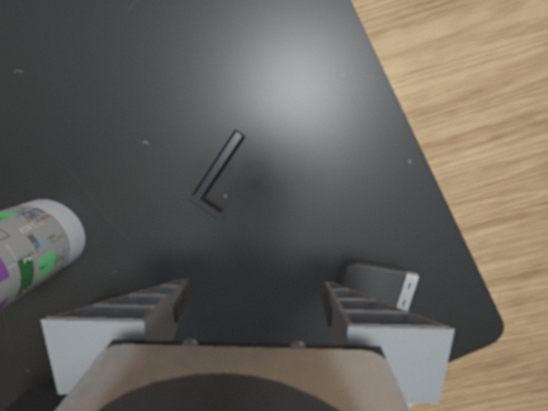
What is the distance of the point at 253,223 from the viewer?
0.663ft

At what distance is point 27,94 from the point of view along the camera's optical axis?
0.594ft

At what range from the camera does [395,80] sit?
0.17 meters

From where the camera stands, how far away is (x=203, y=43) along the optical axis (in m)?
0.17

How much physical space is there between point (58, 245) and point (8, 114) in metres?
0.09

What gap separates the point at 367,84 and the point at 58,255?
22.7 cm

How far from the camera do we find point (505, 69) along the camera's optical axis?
0.17 meters

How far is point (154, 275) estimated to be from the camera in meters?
0.22

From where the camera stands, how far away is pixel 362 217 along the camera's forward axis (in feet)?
0.65

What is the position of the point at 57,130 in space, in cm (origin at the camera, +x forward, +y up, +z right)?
(18.7, 5.1, -14.5)

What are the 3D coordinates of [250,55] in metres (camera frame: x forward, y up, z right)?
(0.170, 0.094, -0.014)

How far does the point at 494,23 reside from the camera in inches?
6.36

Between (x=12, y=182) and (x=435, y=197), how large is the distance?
296mm
